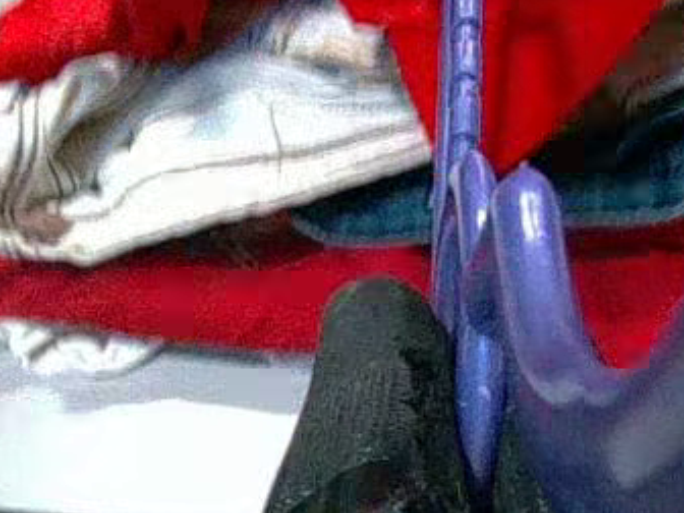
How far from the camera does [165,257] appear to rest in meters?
0.30

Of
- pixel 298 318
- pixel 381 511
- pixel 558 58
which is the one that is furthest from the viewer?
pixel 298 318

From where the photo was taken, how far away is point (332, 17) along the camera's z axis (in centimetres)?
32.8

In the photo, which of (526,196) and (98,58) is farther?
(98,58)

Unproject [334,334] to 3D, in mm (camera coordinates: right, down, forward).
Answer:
(-1, 7, 77)

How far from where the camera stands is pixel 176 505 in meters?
0.25

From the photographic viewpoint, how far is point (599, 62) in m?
0.20

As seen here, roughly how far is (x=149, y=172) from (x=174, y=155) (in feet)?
0.04

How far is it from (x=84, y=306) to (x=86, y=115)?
0.09 m

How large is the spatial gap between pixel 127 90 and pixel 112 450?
150 mm

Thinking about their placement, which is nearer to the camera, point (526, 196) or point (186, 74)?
point (526, 196)

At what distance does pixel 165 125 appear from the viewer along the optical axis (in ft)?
1.04

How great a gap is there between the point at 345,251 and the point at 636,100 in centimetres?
10.5

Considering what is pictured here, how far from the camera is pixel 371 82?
303 millimetres

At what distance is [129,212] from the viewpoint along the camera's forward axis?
0.966ft

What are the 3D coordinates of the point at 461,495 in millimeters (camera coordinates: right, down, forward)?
(10, 19, 65)

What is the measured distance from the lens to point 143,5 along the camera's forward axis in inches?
12.84

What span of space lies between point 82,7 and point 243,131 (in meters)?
0.12

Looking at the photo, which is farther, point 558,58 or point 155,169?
point 155,169

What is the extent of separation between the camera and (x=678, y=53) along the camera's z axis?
0.22 metres

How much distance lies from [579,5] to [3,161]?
8.66 inches

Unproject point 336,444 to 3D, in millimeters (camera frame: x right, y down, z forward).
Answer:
(0, 15, 64)

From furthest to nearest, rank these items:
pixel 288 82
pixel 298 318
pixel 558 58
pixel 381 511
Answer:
pixel 288 82, pixel 298 318, pixel 558 58, pixel 381 511
